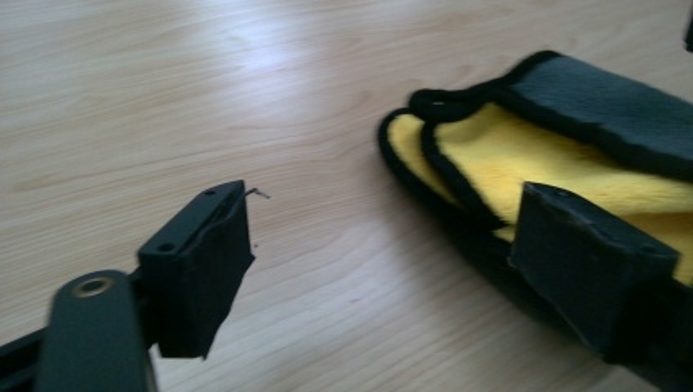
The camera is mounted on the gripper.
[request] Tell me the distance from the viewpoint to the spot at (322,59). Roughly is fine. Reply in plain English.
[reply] The spot at (322,59) is at a depth of 27 centimeters.
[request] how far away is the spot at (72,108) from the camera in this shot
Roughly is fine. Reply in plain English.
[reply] In this image, the depth of the spot at (72,108) is roughly 22 centimeters.
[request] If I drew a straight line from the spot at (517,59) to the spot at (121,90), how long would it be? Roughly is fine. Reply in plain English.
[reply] The vector from the spot at (517,59) to the spot at (121,90) has a length of 30 centimeters.
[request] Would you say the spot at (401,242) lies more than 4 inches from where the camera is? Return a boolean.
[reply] True
